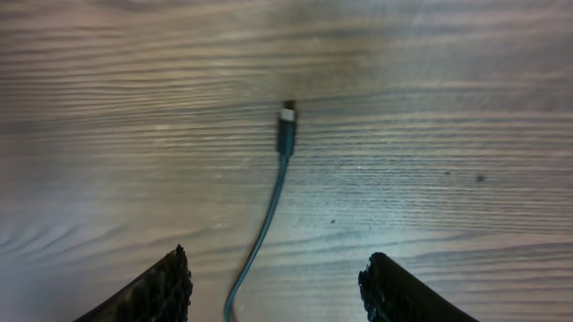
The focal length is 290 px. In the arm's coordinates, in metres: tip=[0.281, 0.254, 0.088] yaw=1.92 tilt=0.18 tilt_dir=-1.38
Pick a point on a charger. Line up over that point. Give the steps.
Charger: pixel (286, 137)
Spot straight below the gripper: (311, 157)
Error right in the picture ≈ -0.015 m
Error up in the picture ≈ 0.013 m
Picture right, in the arm's axes = (cos(yaw), sin(yaw)) = (cos(1.92), sin(1.92)) = (-0.342, 0.940)
Picture up, in the arm's axes = (-sin(yaw), cos(yaw)) = (-0.940, -0.342)
Move = error right × picture right + error up × picture up = -0.015 × (-0.342, 0.940) + 0.013 × (-0.940, -0.342) = (-0.007, -0.019) m
New position = tip + move = (0.281, 0.254) + (-0.007, -0.019) = (0.274, 0.235) m
Length of the move = √((-0.007)² + (-0.019)²) = 0.02025 m
Lined up to begin with (within 0.02 m)? 0.02025 ≥ 0.02, so no
